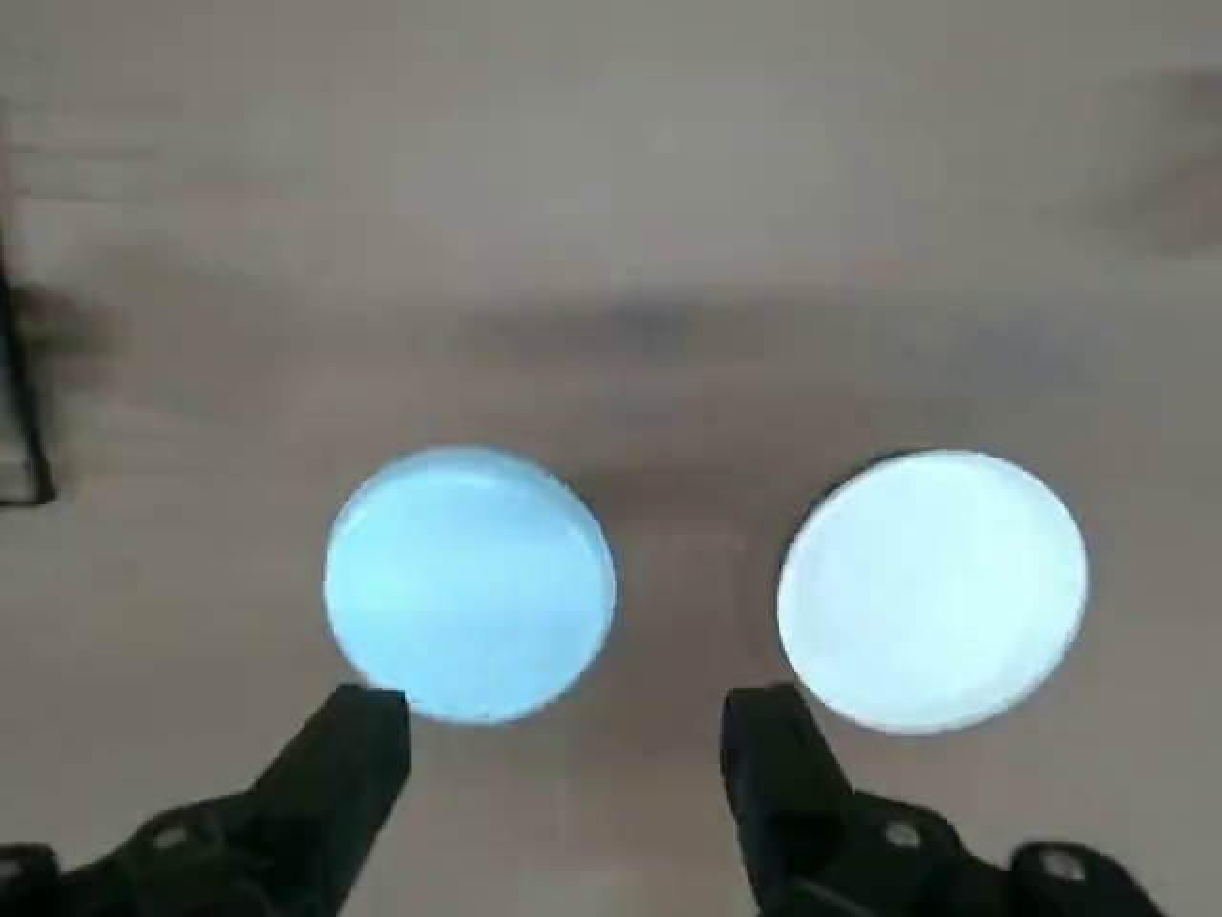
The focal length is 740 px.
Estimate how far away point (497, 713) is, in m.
0.46
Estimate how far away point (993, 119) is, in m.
0.39
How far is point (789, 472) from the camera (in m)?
0.44
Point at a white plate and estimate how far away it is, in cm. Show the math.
Pixel: (930, 597)
Endpoints: (778, 592), (1087, 592)
Span in pixels = 1087 - 778 = 309 px
Physical span ~ 18.9 cm
Depth = focal length * physical span / span in pixels = 740 * 18.9 / 309 = 45.3 cm
